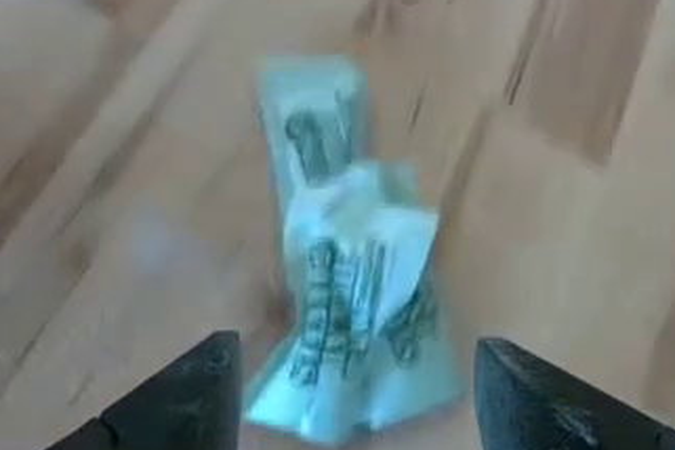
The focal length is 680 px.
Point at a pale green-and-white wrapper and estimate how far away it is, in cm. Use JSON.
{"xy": [358, 371], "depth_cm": 16.1}
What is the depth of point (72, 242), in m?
0.158
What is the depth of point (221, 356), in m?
0.097
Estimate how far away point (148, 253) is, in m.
0.162
